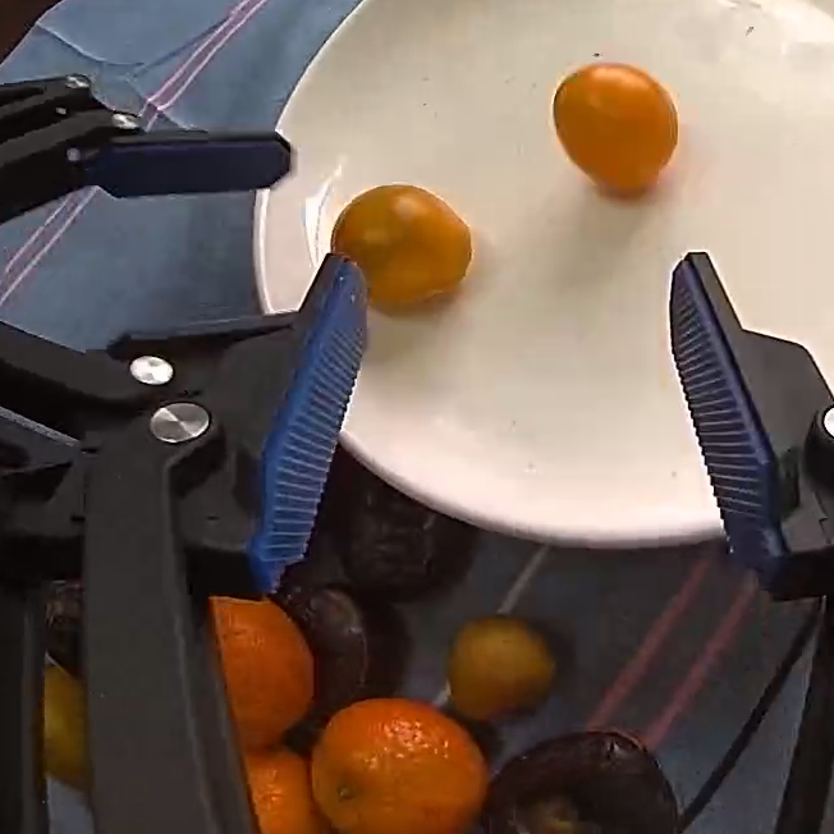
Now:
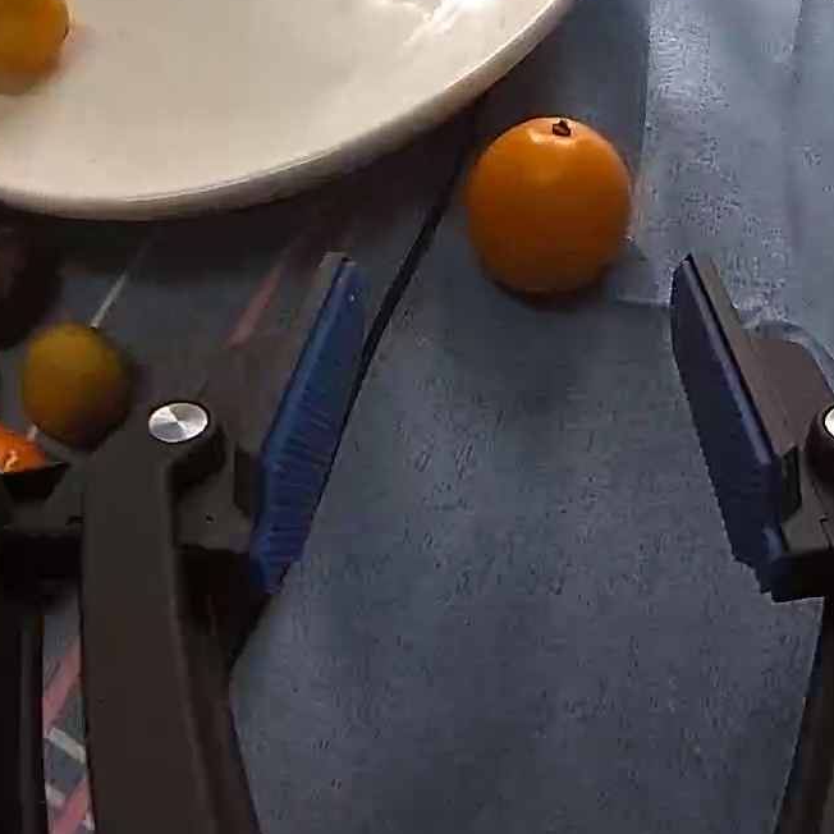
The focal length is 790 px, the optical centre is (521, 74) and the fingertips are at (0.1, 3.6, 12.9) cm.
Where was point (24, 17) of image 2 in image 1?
[424, 254]
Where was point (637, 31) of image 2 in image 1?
out of view
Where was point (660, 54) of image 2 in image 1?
out of view
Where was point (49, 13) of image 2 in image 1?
[450, 244]
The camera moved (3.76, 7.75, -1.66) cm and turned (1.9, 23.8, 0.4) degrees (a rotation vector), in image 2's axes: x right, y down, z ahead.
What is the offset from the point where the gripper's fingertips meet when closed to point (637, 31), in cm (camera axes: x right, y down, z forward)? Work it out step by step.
Match in image 1: out of view, so can't triangulate
Depth ≈ 22.2 cm
Right of the camera = (x - centre x) × depth / focal length = (637 - 521) × 22.2 / 790 = 3.3 cm
Down from the camera = (y - centre y) × depth / focal length = (31 - 74) × 22.2 / 790 = -1.2 cm
Offset = (right, down, depth) - fingertips = (3.3, -1.2, 22.2) - (0.1, 3.6, 12.9) = (3.2, -4.8, 9.3) cm
Would closing now pinch that exact spot? no
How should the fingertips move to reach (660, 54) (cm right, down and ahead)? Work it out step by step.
Match in image 1: out of view, so can't triangulate
Depth ≈ 21.3 cm
Right of the camera = (x - centre x) × depth / focal length = (660 - 521) × 21.3 / 790 = 3.7 cm
Down from the camera = (y - centre y) × depth / focal length = (54 - 74) × 21.3 / 790 = -0.5 cm
Offset = (right, down, depth) - fingertips = (3.7, -0.5, 21.3) - (0.1, 3.6, 12.9) = (3.6, -4.1, 8.4) cm
Would closing now pinch that exact spot? no
